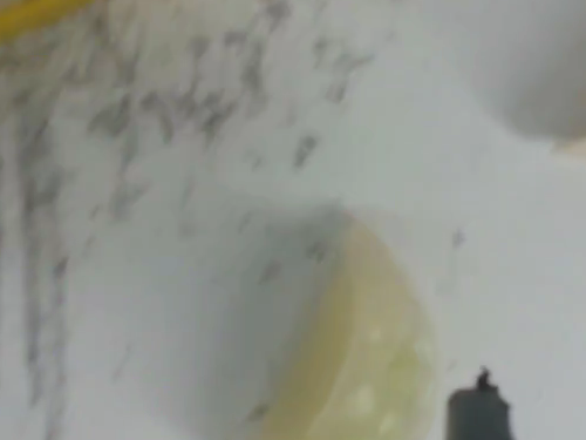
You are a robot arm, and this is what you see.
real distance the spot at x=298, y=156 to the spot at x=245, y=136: 1.2 centimetres
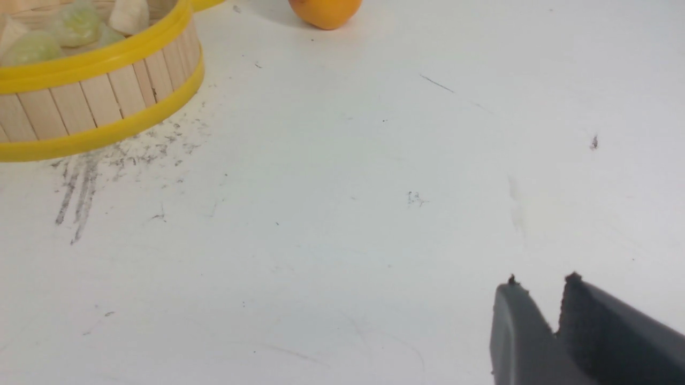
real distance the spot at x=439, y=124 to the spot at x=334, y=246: 15.1 centimetres
